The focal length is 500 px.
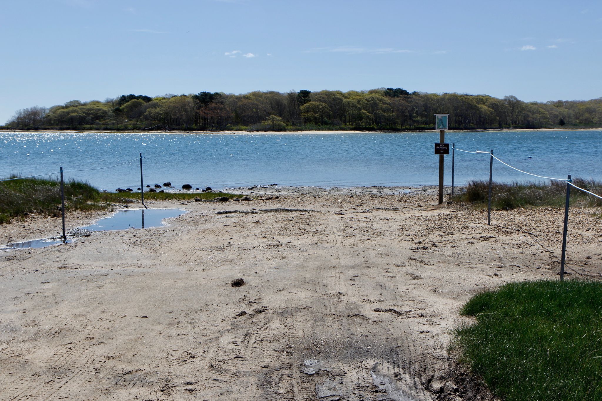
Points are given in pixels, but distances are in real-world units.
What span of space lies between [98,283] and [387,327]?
14.5 ft

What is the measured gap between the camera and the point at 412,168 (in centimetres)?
3681

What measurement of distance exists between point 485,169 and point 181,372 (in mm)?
34705

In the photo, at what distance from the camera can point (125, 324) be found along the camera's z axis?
5.69m

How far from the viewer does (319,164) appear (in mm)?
40906

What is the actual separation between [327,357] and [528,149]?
60.5 metres

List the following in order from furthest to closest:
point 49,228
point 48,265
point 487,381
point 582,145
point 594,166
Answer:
point 582,145, point 594,166, point 49,228, point 48,265, point 487,381

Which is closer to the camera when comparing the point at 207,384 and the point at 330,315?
the point at 207,384

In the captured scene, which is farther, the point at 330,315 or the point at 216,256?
the point at 216,256

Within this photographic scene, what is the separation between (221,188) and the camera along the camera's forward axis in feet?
85.7

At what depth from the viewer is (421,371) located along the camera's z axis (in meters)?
4.54

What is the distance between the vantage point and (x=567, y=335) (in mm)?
4547

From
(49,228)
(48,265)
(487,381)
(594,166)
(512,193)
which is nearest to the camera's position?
(487,381)

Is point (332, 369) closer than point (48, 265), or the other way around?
point (332, 369)

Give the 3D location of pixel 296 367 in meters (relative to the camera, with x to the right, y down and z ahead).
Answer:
(-0.05, 1.57, 4.66)

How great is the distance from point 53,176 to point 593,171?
34369 mm

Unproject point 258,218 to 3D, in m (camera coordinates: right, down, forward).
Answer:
(-1.11, 0.48, 13.00)

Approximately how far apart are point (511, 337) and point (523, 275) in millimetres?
3117

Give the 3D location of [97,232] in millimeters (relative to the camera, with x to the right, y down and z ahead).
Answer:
(-4725, 745, 11523)

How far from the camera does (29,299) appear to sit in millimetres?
6605

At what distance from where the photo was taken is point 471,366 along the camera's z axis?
14.3 feet

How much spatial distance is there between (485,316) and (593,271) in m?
3.34

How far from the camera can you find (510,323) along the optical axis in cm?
487
